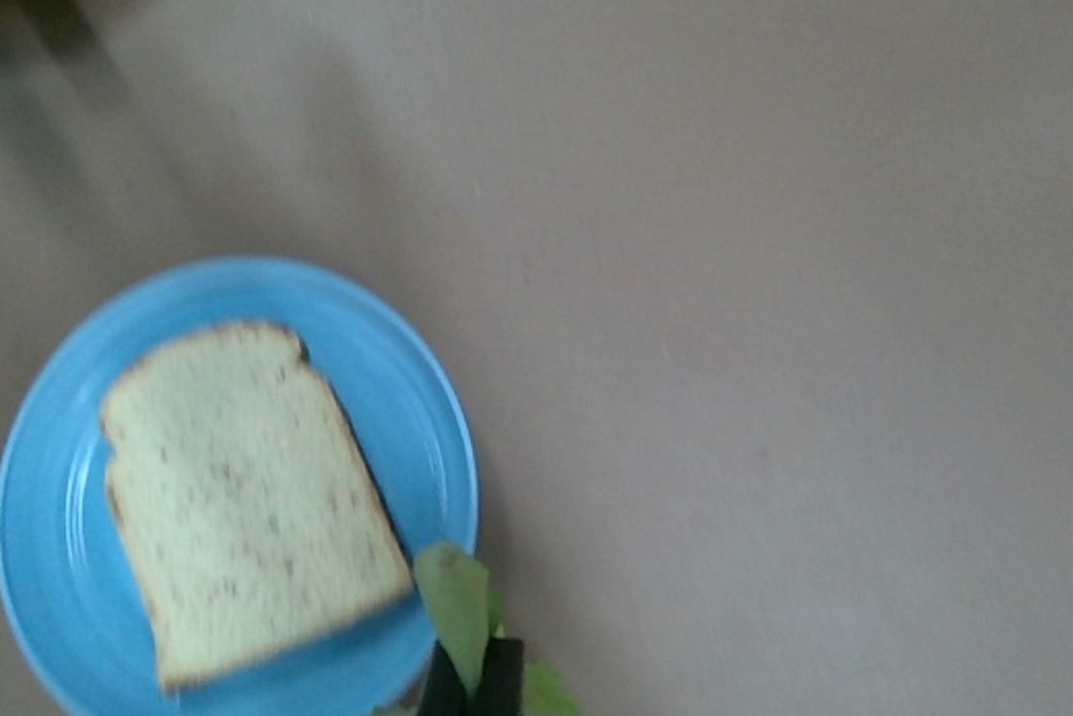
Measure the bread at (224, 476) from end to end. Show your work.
Actual size ~ 13.6 cm
Opposite edges: (170, 341), (292, 646)
Size in the image = sqrt((292 - 170)**2 + (646 - 341)**2) = 328 px
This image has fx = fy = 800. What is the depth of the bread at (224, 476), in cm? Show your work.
Distance = focal length * actual size / size in the image = 800 * 13.6 / 328 = 33.2 cm
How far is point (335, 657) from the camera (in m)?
0.316
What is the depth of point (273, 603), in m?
0.302
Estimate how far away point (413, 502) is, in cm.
32.4
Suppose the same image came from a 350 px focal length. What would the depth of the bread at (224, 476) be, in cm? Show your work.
Distance = focal length * actual size / size in the image = 350 * 13.6 / 328 = 14.5 cm
